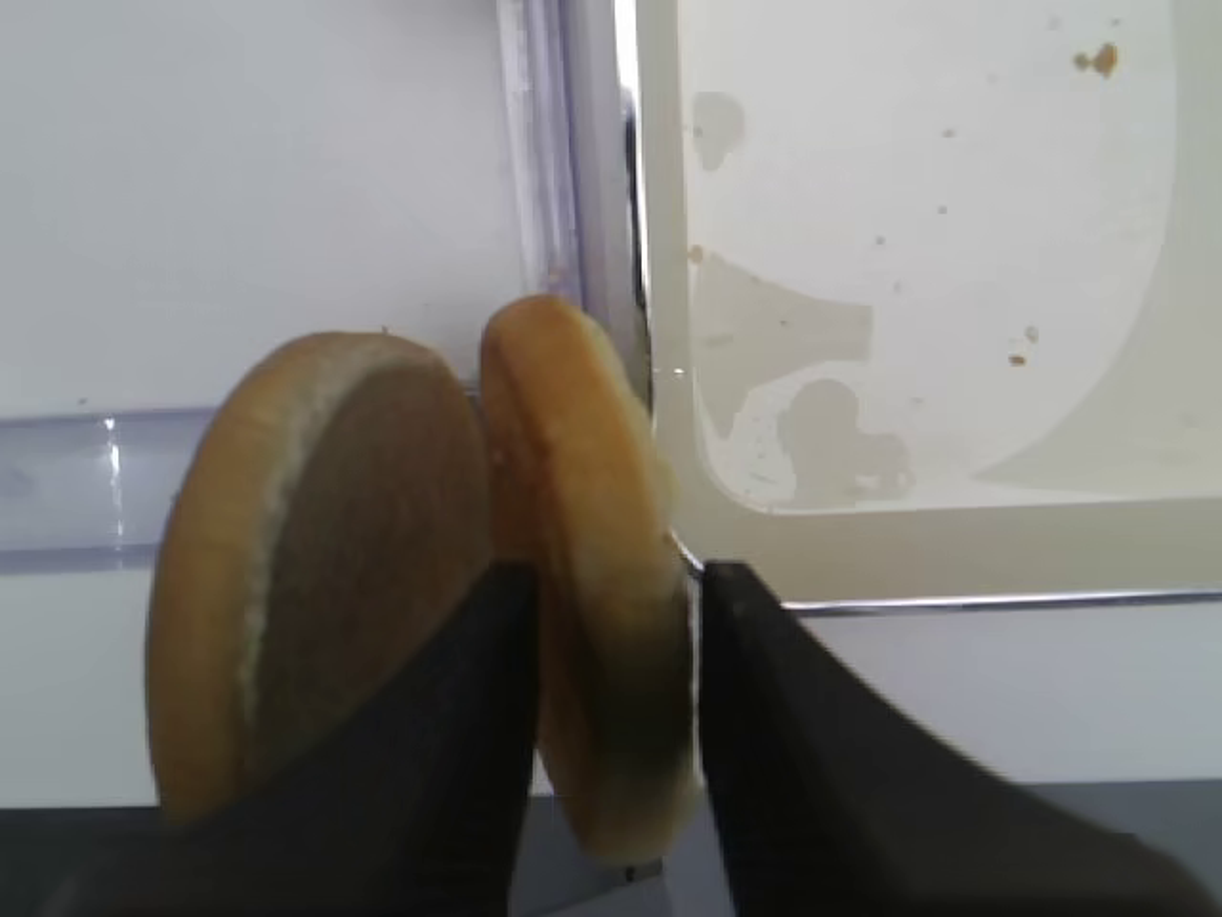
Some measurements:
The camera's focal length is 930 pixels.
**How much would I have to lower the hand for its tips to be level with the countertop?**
I'd estimate 7.8 cm.

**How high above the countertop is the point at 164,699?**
Its height is 9.2 cm.

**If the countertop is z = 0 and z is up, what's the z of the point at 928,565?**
It's 1.6 cm up.

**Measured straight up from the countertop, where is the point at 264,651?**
It's 8.7 cm up.

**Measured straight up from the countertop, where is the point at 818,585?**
Its height is 2.0 cm.

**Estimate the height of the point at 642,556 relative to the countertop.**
Its height is 8.2 cm.

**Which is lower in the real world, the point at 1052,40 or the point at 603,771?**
It's the point at 1052,40.

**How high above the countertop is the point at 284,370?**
Its height is 6.3 cm.

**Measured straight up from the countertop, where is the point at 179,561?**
Its height is 8.6 cm.

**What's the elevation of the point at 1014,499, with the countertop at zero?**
Its height is 0.0 cm.

